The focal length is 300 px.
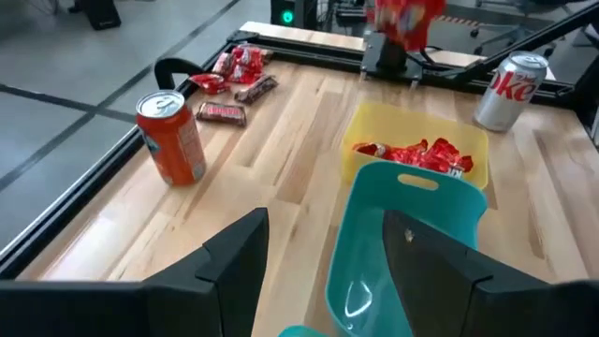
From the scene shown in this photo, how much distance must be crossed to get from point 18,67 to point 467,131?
10.305 ft

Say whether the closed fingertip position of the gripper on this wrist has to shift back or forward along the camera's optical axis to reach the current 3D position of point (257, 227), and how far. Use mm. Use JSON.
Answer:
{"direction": "back", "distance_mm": 24}

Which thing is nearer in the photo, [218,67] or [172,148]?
[172,148]

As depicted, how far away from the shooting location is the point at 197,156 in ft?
1.34

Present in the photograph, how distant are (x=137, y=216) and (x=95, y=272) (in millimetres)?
79

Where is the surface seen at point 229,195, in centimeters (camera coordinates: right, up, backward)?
(-10.0, -3.4, -42.4)

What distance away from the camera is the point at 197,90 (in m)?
0.60

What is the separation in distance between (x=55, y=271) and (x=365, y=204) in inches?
14.68

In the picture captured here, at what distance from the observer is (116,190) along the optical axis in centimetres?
42.2

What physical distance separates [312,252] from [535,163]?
0.40 m

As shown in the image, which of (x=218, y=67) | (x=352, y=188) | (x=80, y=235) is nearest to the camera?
(x=352, y=188)

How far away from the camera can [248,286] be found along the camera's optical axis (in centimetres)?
7.8

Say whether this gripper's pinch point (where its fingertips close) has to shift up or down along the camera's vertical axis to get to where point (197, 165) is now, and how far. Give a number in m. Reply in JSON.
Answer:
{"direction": "up", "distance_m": 0.027}

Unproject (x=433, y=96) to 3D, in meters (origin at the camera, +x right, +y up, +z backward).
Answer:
(0.268, 0.150, -0.612)

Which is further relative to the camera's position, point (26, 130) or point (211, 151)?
point (26, 130)

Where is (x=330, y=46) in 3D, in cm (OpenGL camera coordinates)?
(7.0, 29.5, -71.5)

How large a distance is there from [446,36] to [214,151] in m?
3.06

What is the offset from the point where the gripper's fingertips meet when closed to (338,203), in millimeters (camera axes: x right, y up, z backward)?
(41, -26, -311)

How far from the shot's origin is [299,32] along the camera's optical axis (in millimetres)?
783

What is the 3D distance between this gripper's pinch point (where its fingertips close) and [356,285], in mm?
259

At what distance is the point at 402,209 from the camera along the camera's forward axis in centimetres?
39.6

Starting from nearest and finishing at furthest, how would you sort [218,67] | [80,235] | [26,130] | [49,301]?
[49,301]
[80,235]
[218,67]
[26,130]

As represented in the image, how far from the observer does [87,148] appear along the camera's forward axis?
1.72 m

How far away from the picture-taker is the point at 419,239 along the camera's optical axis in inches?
3.12

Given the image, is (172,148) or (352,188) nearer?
(352,188)

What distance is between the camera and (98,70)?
2327 mm

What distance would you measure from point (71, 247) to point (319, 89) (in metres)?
0.48
